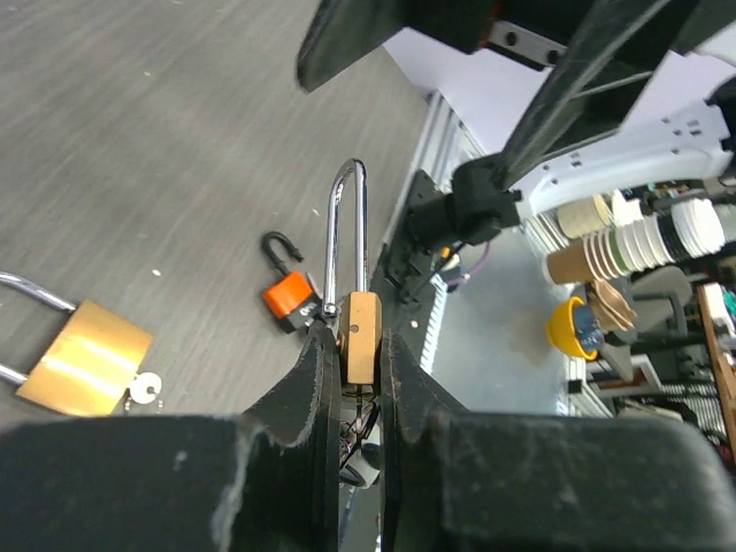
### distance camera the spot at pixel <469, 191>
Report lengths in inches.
around 19.7 inches

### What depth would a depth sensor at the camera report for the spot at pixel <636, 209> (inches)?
around 52.9 inches

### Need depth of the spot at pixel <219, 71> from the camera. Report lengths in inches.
around 17.0 inches

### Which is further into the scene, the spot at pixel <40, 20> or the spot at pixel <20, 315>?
the spot at pixel <40, 20>

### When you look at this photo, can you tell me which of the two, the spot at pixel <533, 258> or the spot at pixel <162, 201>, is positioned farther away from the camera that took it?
the spot at pixel <533, 258>

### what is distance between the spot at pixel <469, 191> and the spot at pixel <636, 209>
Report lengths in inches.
around 43.2 inches

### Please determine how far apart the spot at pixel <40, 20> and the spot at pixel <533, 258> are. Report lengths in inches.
around 31.5 inches

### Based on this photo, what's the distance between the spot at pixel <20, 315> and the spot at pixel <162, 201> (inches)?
around 5.1 inches

